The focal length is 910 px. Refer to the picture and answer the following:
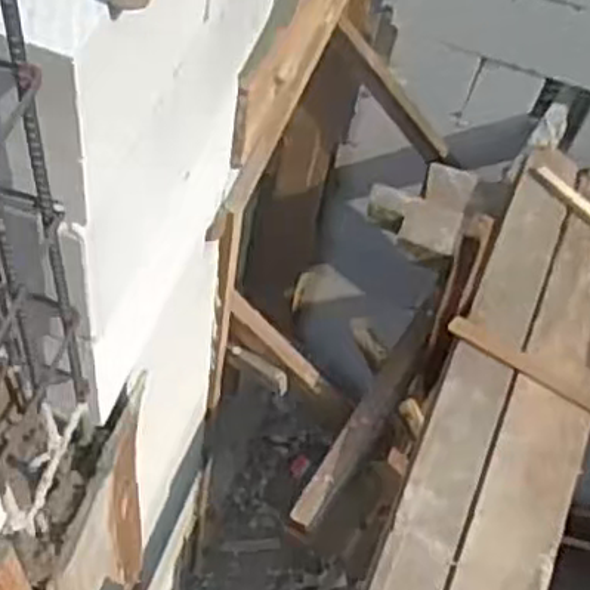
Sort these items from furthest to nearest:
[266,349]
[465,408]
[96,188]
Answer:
[266,349] > [465,408] > [96,188]

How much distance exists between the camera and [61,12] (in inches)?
26.77

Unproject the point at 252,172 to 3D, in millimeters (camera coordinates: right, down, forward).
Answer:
(-76, -204, 1568)

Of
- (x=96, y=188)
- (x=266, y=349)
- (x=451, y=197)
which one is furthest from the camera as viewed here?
(x=451, y=197)

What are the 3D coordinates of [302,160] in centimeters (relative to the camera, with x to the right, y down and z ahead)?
(1.4, -39.0, 274.9)

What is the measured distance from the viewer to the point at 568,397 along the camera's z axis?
174.3 centimetres

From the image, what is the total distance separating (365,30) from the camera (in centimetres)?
232.9

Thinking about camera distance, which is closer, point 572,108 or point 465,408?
point 465,408

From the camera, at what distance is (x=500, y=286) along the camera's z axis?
196.5 centimetres

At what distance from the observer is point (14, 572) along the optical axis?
0.918 metres

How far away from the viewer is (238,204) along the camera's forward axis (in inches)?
61.06

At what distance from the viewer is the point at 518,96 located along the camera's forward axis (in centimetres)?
243.6

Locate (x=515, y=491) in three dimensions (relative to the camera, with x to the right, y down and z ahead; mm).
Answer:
(371, 338, 1578)

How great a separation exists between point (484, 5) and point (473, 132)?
1.128 ft

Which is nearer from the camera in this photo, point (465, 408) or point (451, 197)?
point (465, 408)

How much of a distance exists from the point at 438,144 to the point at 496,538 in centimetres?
131.5

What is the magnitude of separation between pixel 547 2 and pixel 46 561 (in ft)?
5.908

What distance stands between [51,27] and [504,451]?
119.6cm

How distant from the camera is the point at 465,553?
1.524 metres

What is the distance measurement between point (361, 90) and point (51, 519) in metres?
1.739

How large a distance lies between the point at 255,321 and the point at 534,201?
0.653 m

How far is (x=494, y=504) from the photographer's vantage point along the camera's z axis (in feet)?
5.134

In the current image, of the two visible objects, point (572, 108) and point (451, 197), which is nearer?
point (451, 197)
